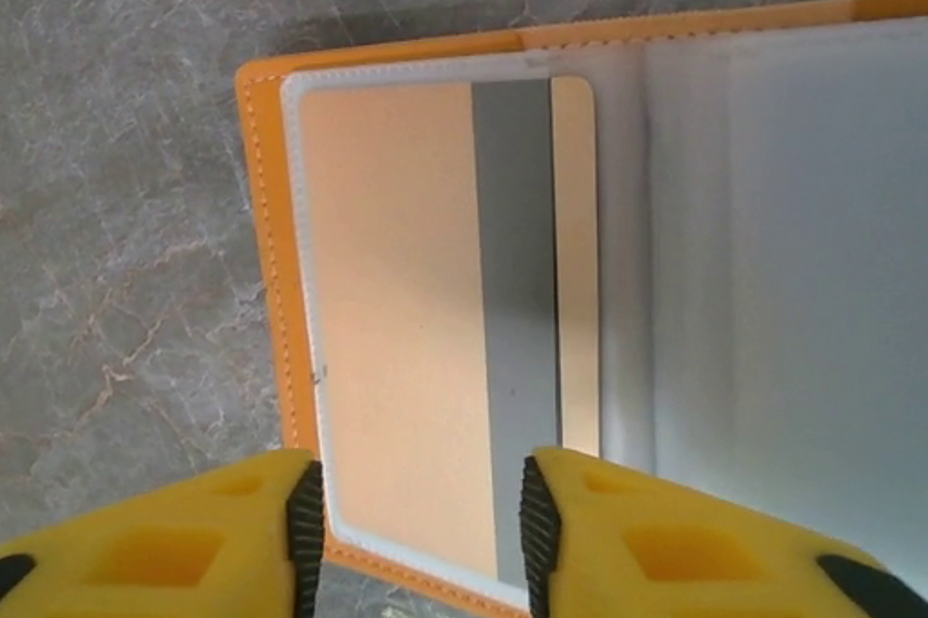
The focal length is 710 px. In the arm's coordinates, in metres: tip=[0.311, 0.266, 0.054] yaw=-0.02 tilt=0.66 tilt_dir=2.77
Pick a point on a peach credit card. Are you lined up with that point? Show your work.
Peach credit card: pixel (386, 309)
Going straight down, the gripper lands at: (515, 402)
Offset right in the picture ≈ -0.026 m
Offset up in the picture ≈ 0.010 m
Picture right, in the arm's axes = (cos(yaw), sin(yaw)) = (cos(-0.02), sin(-0.02)) = (1.000, -0.020)
Picture up, in the arm's axes = (-sin(yaw), cos(yaw)) = (0.020, 1.000)
Move = offset right * picture right + offset up * picture up = -0.026 * (1.000, -0.020) + 0.010 * (0.020, 1.000) = (-0.026, 0.011) m
New position = tip + move = (0.311, 0.266) + (-0.026, 0.011) = (0.285, 0.277) m
Length of the move = sqrt((-0.026)^2 + 0.011^2) = 0.028 m
Lined up (within 0.02 m)? 0.028 >= 0.02, so no
